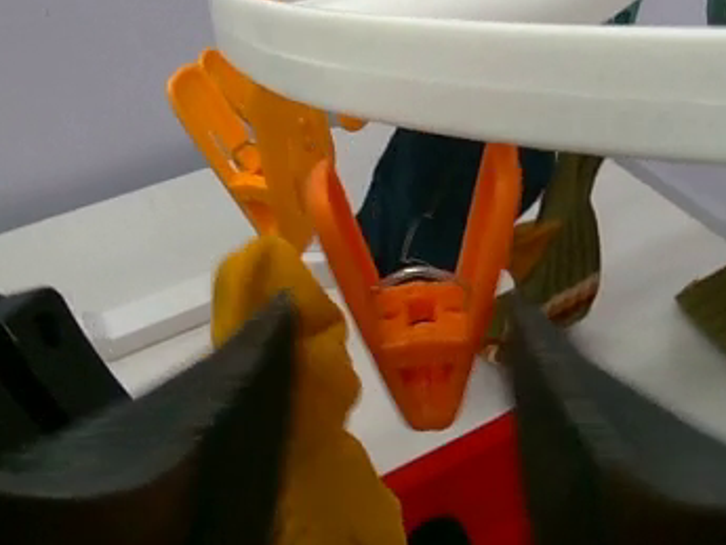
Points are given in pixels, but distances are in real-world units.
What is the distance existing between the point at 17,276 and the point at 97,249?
6.3cm

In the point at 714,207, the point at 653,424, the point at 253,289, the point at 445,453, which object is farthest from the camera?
the point at 714,207

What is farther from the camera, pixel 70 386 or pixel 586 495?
pixel 70 386

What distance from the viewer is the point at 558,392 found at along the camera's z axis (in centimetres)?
10.2

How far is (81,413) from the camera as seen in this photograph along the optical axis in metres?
0.17

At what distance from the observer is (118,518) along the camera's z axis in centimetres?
6.4

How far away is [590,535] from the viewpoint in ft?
0.29

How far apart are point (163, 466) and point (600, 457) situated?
1.63 inches

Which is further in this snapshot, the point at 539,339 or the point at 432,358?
the point at 432,358

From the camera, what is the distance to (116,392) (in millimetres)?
187

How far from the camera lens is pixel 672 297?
1.953ft

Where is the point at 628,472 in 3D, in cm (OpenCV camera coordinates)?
(2.4, 1.8, 7.4)

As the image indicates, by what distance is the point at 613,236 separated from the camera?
0.65 m

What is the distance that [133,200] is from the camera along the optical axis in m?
0.73

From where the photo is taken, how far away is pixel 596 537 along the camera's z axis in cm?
8.4

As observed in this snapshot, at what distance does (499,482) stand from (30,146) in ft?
1.66

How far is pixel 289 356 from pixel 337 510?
0.116ft

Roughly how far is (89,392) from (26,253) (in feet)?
1.84

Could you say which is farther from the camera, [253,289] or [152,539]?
[253,289]

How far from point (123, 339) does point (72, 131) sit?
9.40 inches

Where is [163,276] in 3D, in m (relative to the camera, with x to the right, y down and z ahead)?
(-0.155, 0.003, 0.654)

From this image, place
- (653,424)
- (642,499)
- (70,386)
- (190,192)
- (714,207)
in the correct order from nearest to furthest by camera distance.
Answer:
(642,499) → (653,424) → (70,386) → (714,207) → (190,192)

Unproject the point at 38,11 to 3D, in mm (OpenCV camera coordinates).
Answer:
(-257, -208, 657)
